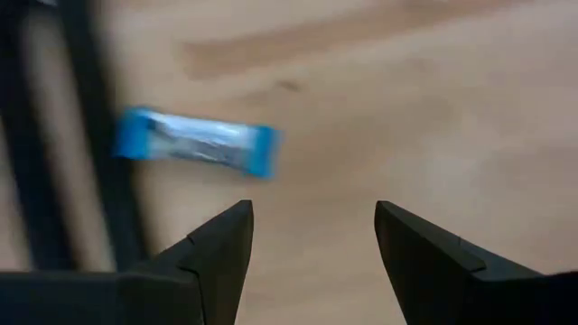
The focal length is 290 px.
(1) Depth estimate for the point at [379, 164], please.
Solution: 18.7 centimetres
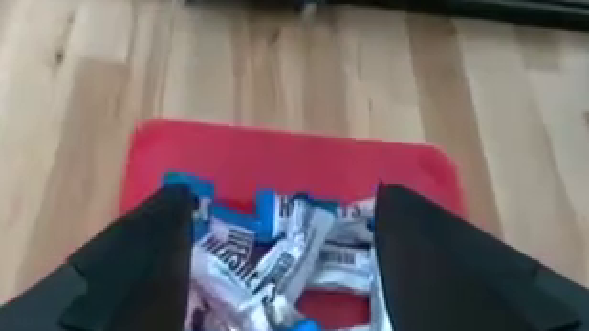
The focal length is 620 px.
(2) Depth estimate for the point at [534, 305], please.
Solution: 6.9 centimetres
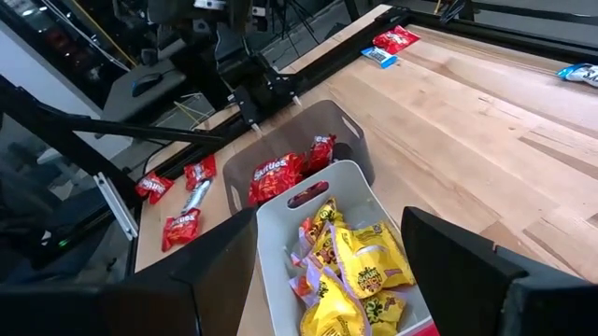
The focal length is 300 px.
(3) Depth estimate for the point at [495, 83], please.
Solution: 44.2 centimetres
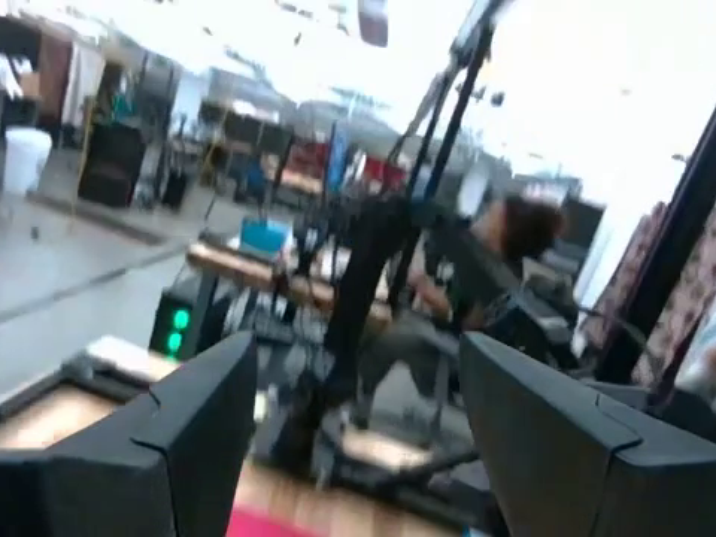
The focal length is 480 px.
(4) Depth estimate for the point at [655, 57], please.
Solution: 395.4 centimetres
